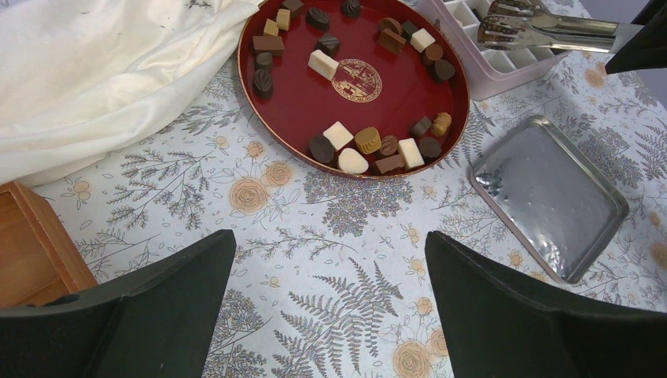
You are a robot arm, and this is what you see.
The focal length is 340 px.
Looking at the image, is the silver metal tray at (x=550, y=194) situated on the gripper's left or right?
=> right
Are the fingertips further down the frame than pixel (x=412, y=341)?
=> no
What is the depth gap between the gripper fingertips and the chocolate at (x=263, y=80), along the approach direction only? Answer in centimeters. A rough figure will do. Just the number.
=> 27
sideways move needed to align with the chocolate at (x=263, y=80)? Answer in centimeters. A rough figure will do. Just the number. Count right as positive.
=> -8
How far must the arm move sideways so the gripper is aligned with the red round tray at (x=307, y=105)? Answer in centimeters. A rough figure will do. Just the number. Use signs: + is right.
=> -3
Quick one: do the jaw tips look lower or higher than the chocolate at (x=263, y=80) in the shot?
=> lower
